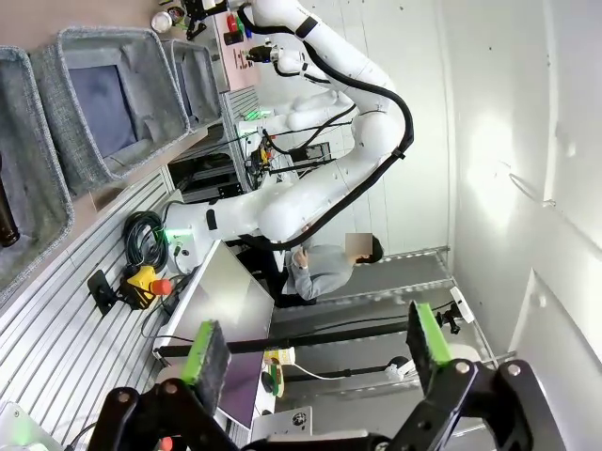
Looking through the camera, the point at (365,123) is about 0.73 m away.
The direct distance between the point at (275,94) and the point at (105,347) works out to 3.32 m.
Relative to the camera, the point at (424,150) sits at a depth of 3.66 m.
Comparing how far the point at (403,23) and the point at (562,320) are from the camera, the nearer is the point at (562,320).
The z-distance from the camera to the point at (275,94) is 3.45 m.
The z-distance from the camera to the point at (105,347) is 0.60 m.
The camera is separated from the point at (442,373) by 0.09 m.
